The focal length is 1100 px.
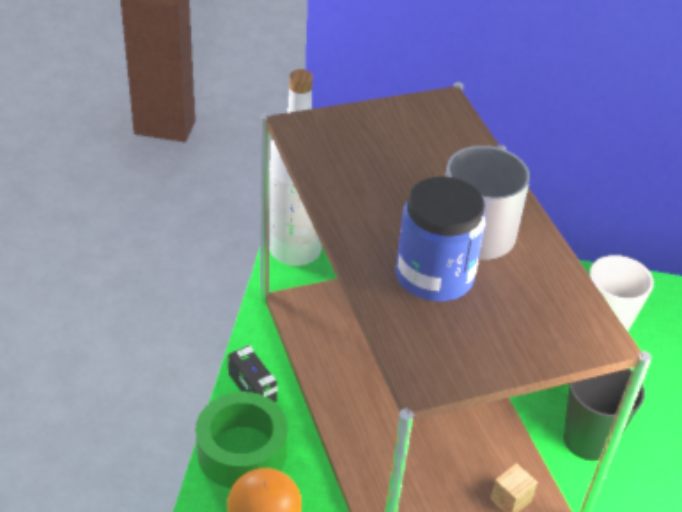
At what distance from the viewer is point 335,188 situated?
48.20 inches

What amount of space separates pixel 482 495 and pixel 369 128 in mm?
457

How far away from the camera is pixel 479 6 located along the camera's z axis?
1.714 m

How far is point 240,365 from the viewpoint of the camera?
139.0 cm

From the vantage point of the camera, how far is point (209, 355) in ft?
8.324

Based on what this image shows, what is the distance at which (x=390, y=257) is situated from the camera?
1149mm

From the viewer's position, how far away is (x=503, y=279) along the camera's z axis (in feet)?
3.725

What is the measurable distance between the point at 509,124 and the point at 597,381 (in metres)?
0.622

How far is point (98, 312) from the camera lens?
261.4 centimetres

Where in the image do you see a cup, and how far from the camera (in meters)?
(590, 424), 1.303 meters

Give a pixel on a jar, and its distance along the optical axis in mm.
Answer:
[440, 238], 1045 mm

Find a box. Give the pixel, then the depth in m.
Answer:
(252,372), 1.383 m

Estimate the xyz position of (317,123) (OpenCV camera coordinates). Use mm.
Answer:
(-27, -158, 1308)

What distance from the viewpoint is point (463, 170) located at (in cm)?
117.1

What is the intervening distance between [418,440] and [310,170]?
367mm

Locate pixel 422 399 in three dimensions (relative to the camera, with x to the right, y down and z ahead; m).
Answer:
(0.076, 0.133, 1.015)
